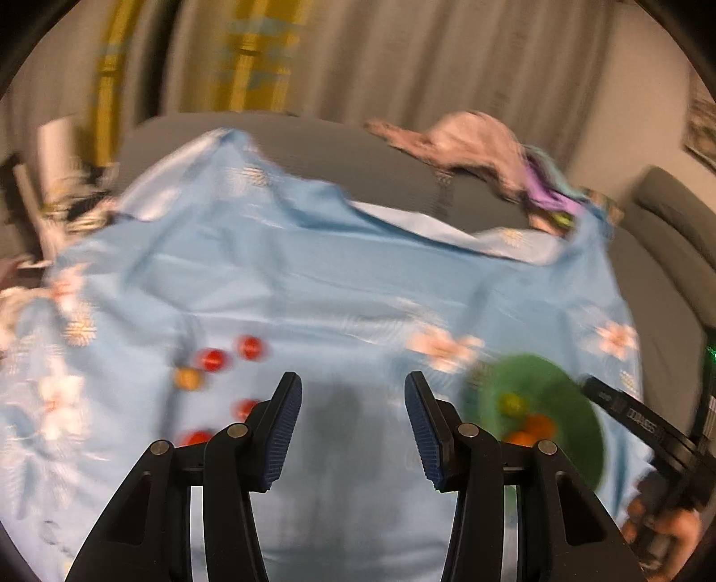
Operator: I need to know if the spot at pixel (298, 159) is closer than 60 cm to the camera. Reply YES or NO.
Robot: YES
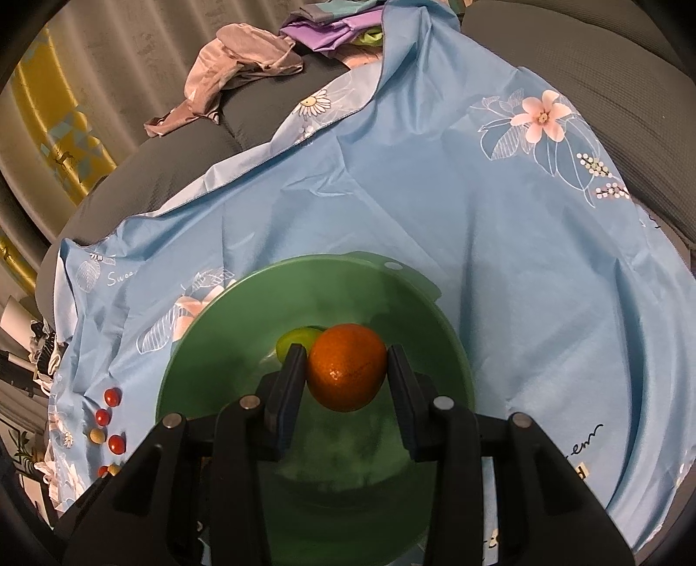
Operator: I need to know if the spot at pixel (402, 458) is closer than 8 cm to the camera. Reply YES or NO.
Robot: NO
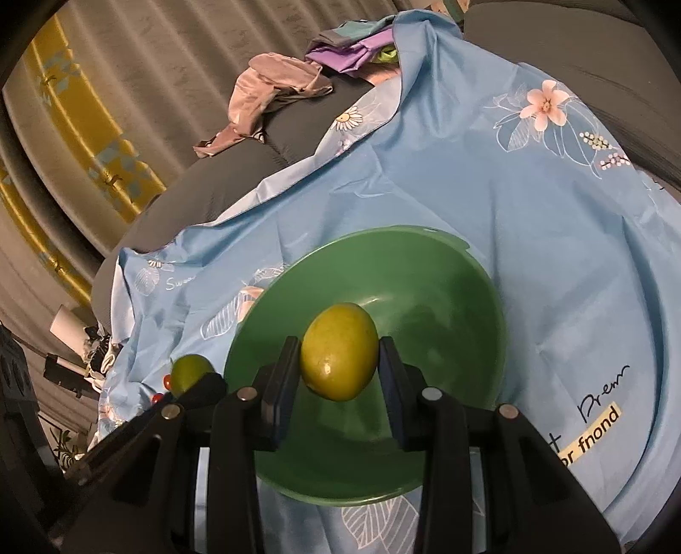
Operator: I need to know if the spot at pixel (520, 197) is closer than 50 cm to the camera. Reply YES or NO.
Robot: YES
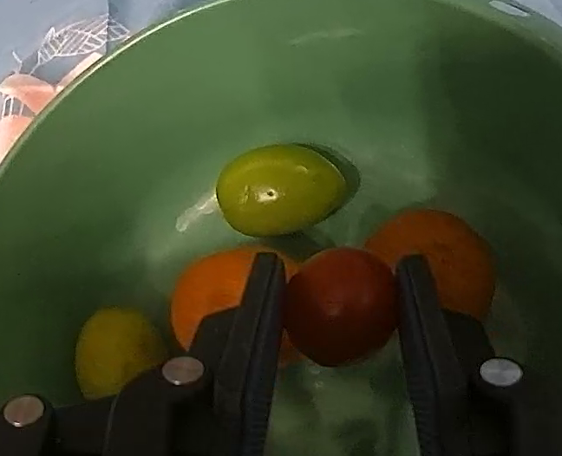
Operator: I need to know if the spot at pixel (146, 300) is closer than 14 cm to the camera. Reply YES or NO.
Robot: NO
